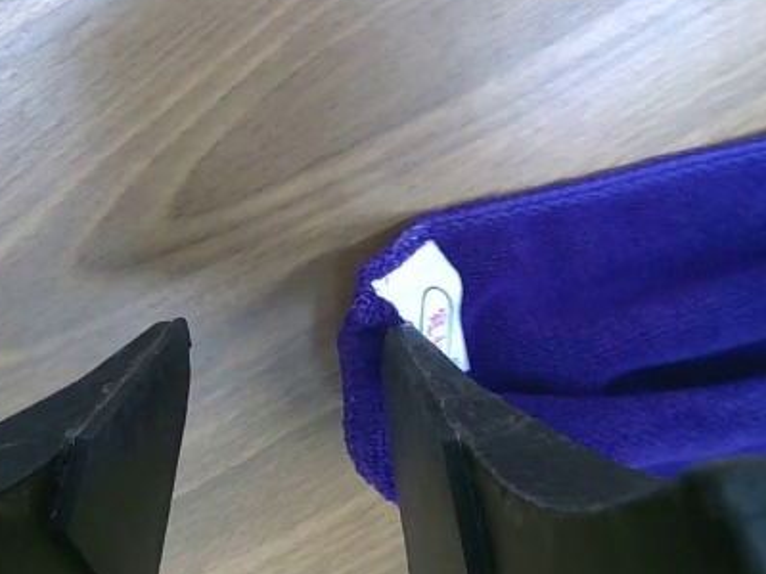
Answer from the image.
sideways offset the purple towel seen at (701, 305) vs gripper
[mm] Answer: right: 100
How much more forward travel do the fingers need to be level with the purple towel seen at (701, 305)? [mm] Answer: 23
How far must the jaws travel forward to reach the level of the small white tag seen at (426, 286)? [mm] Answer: 21
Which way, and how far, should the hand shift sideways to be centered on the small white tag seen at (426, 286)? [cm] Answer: right: 3.1
